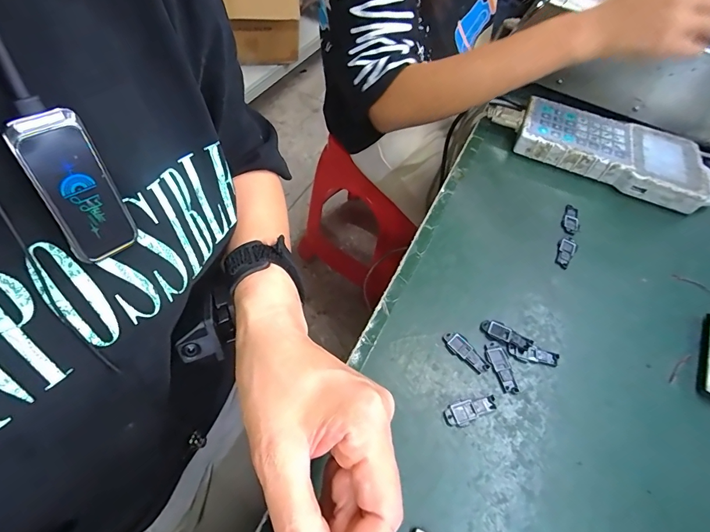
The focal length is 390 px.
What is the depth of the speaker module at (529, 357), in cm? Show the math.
Opposite edges: (507, 350), (559, 358)
Physical size ≈ 4.2 cm
Size in pixels = √((559 - 507)² + (358 - 350)²) = 53 px
Depth = focal length × physical size / size in pixels = 390 × 4.2 / 53 = 30.9 cm
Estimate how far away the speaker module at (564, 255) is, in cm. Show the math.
Opposite edges: (572, 237), (558, 265)
Physical size ≈ 3.1 cm
Size in pixels = √((572 - 558)² + (265 - 237)²) = 31 px
Depth = focal length × physical size / size in pixels = 390 × 3.1 / 31 = 39.0 cm
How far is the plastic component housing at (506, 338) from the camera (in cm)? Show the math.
Opposite edges: (481, 322), (528, 349)
Physical size ≈ 4.5 cm
Size in pixels = √((528 - 481)² + (349 - 322)²) = 54 px
Depth = focal length × physical size / size in pixels = 390 × 4.5 / 54 = 32.5 cm
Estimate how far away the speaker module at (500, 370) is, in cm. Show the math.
Opposite edges: (490, 342), (515, 393)
Physical size ≈ 4.5 cm
Size in pixels = √((515 - 490)² + (393 - 342)²) = 57 px
Depth = focal length × physical size / size in pixels = 390 × 4.5 / 57 = 30.8 cm
